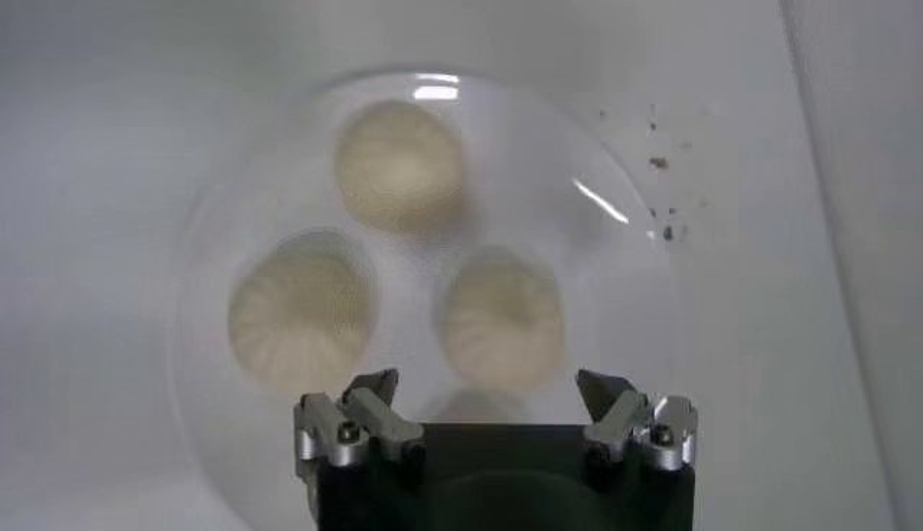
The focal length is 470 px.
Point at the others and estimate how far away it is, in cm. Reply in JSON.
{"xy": [299, 310], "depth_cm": 28.8}
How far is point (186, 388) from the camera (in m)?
0.27
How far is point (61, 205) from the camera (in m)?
0.27
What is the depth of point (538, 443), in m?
0.15
